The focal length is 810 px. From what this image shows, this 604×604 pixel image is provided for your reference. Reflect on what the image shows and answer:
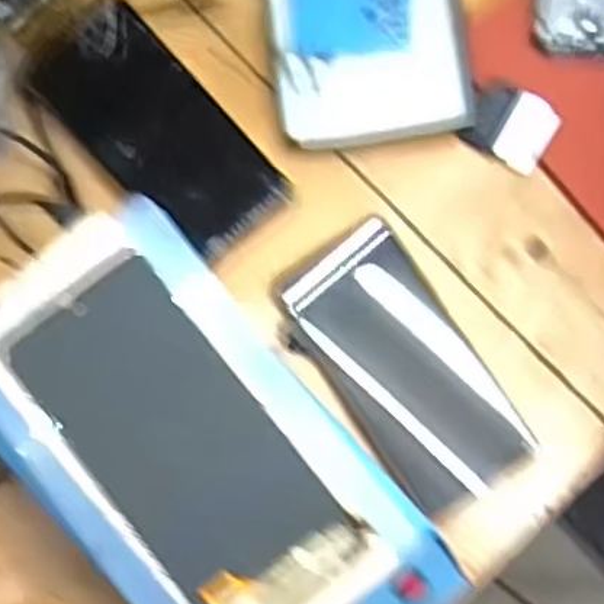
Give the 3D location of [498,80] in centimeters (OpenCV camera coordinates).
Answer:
(11.0, -11.9, 50.4)

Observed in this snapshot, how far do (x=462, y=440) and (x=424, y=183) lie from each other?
0.151 m

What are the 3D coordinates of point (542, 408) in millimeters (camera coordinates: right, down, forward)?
(136, 64, 468)

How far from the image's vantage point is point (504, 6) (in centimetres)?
51.7

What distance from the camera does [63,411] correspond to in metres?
0.465

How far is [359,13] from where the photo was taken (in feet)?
1.695

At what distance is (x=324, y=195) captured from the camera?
0.494 m

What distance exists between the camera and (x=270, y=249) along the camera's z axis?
481mm

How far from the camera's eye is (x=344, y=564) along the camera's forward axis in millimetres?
312

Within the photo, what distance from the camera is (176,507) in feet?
1.564

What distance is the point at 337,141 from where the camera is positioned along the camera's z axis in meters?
0.501

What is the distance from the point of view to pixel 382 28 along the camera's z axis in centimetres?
51.4

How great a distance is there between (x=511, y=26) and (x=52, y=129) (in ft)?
0.890

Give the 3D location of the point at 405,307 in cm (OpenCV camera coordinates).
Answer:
(5.9, 0.6, 47.9)
